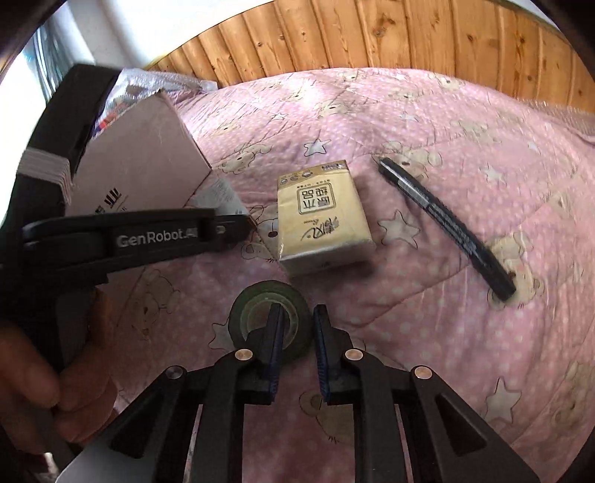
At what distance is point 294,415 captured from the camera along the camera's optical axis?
9.9cm

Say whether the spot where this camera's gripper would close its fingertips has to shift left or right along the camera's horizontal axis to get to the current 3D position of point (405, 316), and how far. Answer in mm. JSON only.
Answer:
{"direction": "right", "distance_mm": 55}

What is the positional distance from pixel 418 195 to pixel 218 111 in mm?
440

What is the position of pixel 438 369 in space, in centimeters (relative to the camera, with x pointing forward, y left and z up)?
(8.7, -7.0, -5.8)

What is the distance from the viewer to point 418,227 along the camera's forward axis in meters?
0.134

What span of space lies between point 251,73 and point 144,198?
531 mm

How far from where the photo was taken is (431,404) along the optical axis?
0.049 m

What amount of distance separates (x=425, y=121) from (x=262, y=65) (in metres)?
0.473

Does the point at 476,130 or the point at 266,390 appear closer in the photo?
the point at 266,390

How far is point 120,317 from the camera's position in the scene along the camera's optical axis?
0.167 metres

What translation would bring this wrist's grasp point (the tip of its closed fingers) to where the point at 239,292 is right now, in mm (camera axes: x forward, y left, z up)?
(20, 40, 9)

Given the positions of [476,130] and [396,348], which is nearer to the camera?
[396,348]

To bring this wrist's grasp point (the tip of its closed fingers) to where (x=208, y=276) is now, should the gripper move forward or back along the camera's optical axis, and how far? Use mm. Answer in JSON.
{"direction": "forward", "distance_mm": 35}

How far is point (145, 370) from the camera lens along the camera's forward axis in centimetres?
13.2

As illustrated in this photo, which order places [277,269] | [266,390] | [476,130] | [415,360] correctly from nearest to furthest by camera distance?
[266,390] < [415,360] < [277,269] < [476,130]

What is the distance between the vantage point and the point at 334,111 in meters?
0.235

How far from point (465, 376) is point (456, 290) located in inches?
1.99

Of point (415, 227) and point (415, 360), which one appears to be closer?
point (415, 360)

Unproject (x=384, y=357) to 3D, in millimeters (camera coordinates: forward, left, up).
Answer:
(101, -44, -53)

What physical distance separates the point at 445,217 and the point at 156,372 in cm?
22.9

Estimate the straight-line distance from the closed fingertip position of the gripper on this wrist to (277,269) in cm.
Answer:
3.6

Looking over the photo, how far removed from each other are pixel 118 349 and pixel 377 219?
9.48 inches

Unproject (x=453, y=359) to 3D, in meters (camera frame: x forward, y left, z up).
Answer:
(0.089, -0.081, -0.056)

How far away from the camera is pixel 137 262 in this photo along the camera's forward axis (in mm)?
104

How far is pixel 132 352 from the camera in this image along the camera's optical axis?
0.468 ft

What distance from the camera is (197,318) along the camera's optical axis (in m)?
0.147

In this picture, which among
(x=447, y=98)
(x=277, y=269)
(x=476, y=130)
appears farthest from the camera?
(x=447, y=98)
